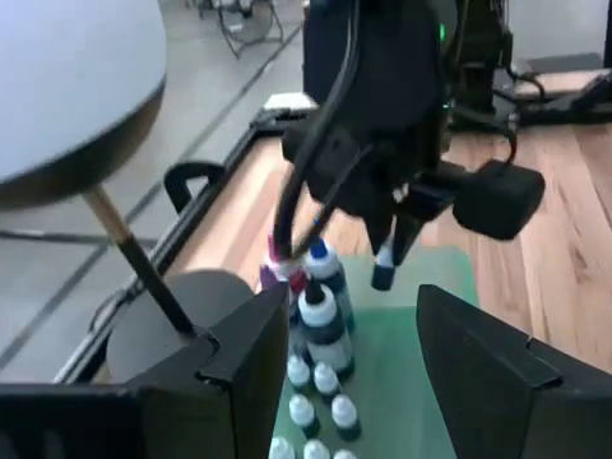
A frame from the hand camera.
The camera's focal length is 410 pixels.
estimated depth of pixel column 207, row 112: 3.473 metres
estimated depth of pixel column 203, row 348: 0.070 metres
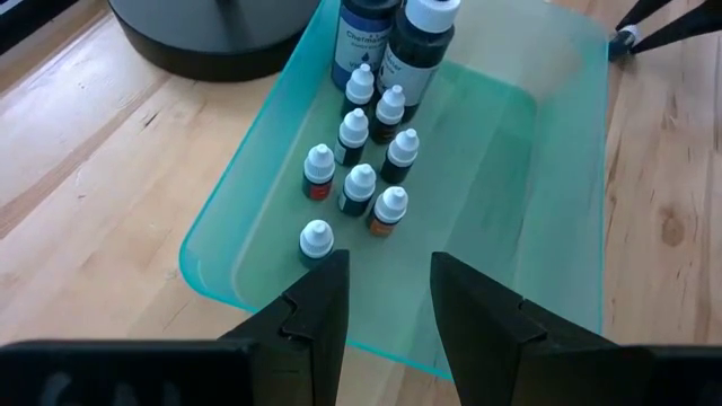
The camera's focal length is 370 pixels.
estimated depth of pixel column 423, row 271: 0.231 metres
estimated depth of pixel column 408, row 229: 0.241 metres
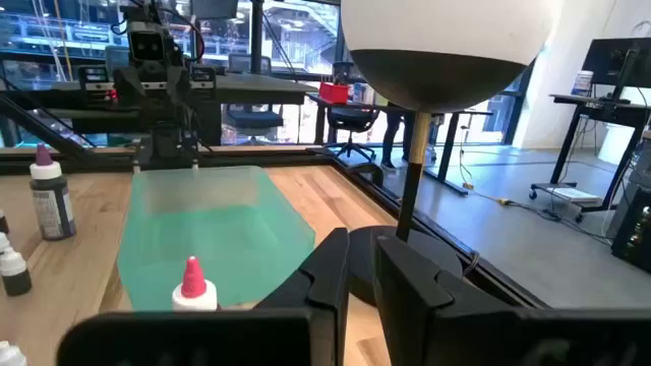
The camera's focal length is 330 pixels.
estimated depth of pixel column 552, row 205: 3.064 metres
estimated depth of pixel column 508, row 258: 2.167 metres
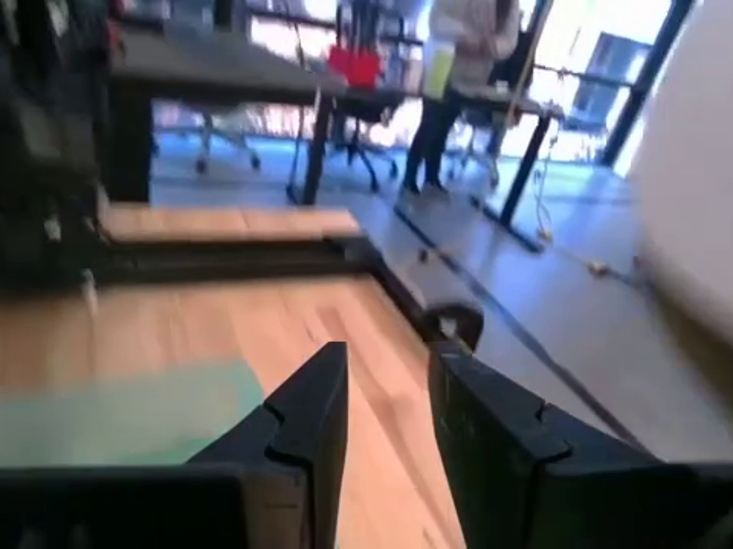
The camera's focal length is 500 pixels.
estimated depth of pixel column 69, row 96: 0.262 metres
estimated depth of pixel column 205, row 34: 1.039 metres
